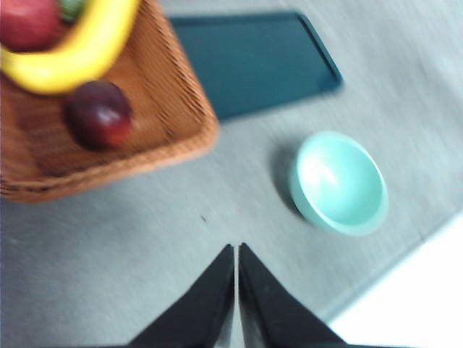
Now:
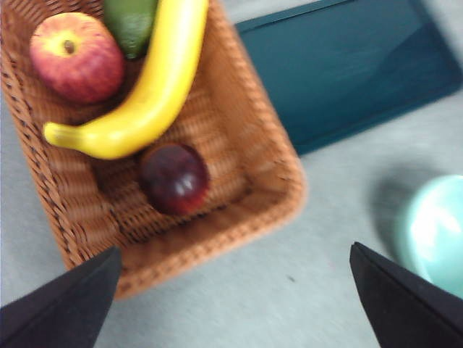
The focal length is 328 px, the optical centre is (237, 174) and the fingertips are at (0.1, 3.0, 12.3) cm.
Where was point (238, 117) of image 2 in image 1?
[161, 78]
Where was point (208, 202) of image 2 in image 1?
[130, 147]
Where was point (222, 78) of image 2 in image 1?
[150, 48]
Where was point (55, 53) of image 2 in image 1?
out of view
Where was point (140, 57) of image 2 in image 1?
[72, 19]
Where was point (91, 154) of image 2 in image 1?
[23, 83]
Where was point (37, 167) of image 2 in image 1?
out of view
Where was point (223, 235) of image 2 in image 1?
[142, 157]
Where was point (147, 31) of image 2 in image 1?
out of view
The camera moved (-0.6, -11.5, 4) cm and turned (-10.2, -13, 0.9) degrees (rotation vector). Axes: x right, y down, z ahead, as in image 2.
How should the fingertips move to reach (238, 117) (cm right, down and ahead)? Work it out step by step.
Match in image 1: (161, 78)
Lens distortion: small
Without the rotation = (161, 78) rotated by (10.2, 13, -0.9) degrees = (232, 15)
Disparity in y = 15 - 117 = -102 px
Pixels from centre = 15 - 174 = -159 px
Depth = (focal length * move down - pixels from centre * move ahead) / disparity = (328 * (-11.5) - (-159) * 4) / (-102) = (-3772 - (-636)) / (-102) = -3136 / (-102) = 30.7 cm
Right of the camera = (x - centre x) * depth / focal length = (238 - 237) * 30.7 / 328 = 0.1 cm
Down from the camera = (y - centre y) * depth / focal length = (117 - 174) * 30.7 / 328 = -5.3 cm
From the fingertips = (right, down, depth) - fingertips = (0.1, -5.3, 30.7) - (0.1, 3.0, 12.3) = (0.0, -8.3, 18.4) cm
Would closing now pinch that exact spot? no
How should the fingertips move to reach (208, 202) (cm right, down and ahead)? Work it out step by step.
Match in image 1: (130, 147)
Lens distortion: small
Without the rotation = (130, 147) rotated by (10.2, 13, -0.9) degrees = (205, 90)
Disparity in y = 90 - 202 = -112 px
Pixels from centre = 90 - 174 = -84 px
Depth = (focal length * move down - pixels from centre * move ahead) / disparity = (328 * (-11.5) - (-84) * 4) / (-112) = (-3772 - (-336)) / (-112) = -3436 / (-112) = 30.7 cm
Right of the camera = (x - centre x) * depth / focal length = (208 - 237) * 30.7 / 328 = -2.7 cm
Down from the camera = (y - centre y) * depth / focal length = (202 - 174) * 30.7 / 328 = 2.6 cm
From the fingertips = (right, down, depth) - fingertips = (-2.7, 2.6, 30.7) - (0.1, 3.0, 12.3) = (-2.8, -0.4, 18.4) cm
Would closing now pinch that exact spot? no
